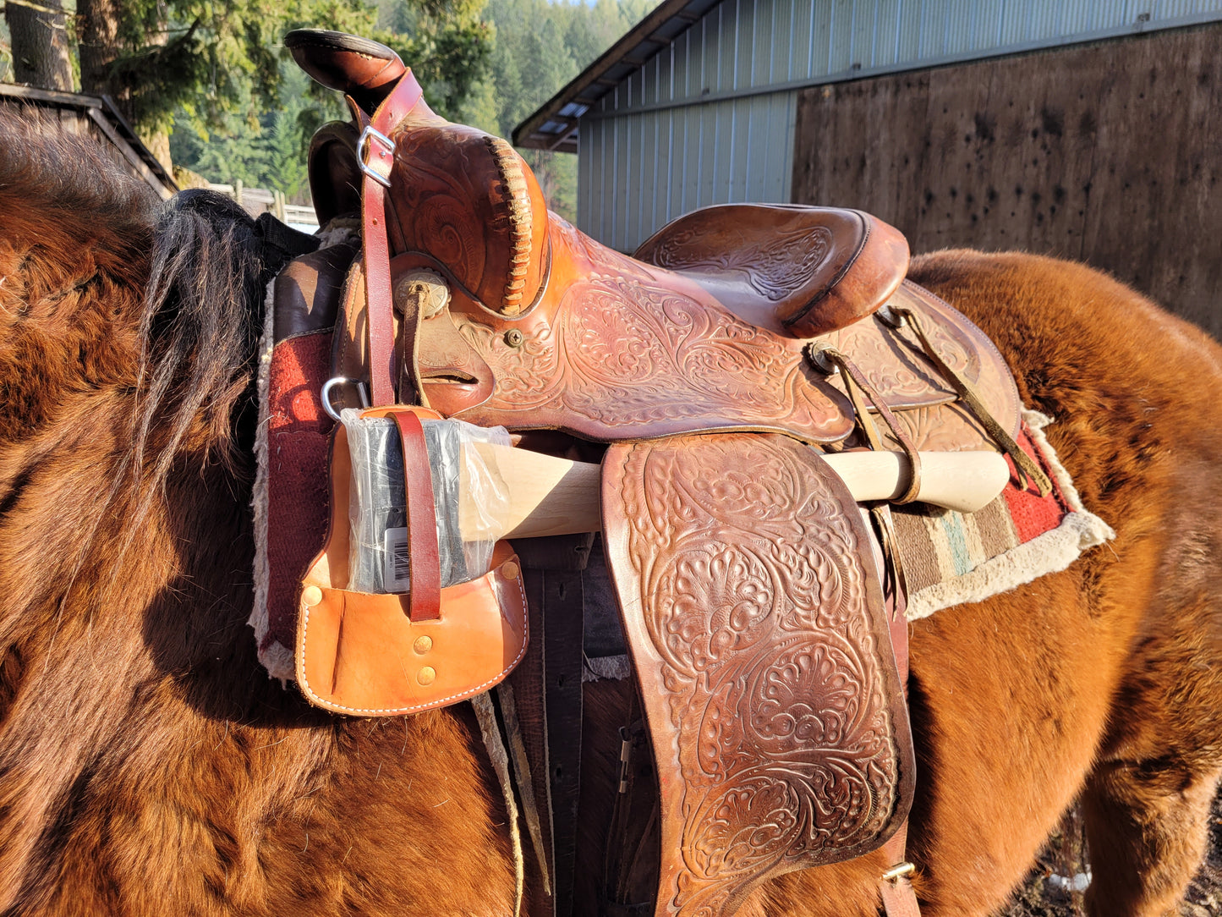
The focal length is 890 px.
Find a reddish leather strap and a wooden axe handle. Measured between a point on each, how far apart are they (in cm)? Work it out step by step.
Reddish leather strap: pixel (379, 238), depth ≈ 75.2 cm
Wooden axe handle: pixel (581, 486), depth ≈ 73.2 cm
Gap across the image ≈ 27.0 cm
Depth gap = 75.2 − 73.2 = 2.0 cm
Straight-line distance = √(gap across the image² + depth gap²) = √(27.0² + 2.0²) = 27.1 cm
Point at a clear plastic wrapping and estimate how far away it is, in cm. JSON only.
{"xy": [391, 502], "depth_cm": 64.1}
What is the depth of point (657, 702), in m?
0.691
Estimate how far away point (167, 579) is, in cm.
68.0
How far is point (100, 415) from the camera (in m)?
0.702
